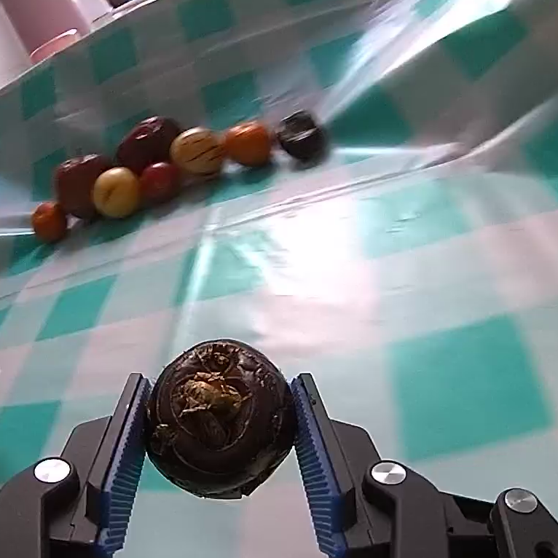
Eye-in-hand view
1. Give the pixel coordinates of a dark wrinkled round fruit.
[218, 421]
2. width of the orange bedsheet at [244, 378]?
I'd need a view that shows the orange bedsheet, and this one doesn't.
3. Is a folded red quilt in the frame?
no
